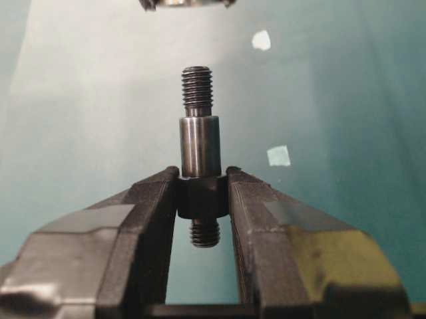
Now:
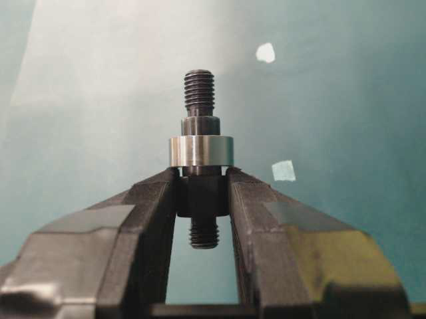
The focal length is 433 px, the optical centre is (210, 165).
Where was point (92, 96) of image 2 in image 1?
[90, 85]
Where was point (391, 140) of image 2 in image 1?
[383, 126]
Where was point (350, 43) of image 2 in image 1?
[344, 31]
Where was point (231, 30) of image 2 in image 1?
[227, 18]
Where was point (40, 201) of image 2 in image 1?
[40, 189]
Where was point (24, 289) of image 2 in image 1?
on the gripper
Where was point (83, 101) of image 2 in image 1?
[81, 90]
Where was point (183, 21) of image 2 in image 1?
[179, 10]
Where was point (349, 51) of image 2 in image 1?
[343, 39]
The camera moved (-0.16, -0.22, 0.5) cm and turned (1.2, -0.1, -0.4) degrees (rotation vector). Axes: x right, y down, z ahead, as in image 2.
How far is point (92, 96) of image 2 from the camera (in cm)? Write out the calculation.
Match in image 1: (90, 85)
Lens distortion: small
With the camera's turn undone = (90, 85) rotated by (-1.2, 0.1, 0.4) degrees = (92, 94)
Shift in y = 94 - 96 = -2 px, too small to triangulate
Depth by eye: about 29.9 cm
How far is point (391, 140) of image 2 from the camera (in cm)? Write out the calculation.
Match in image 1: (383, 126)
Lens distortion: small
With the camera's turn undone = (383, 126) rotated by (-1.2, 0.1, 0.4) degrees = (384, 136)
Shift in x = 384 - 391 = -7 px, too small to triangulate
Depth by eye: about 23.9 cm
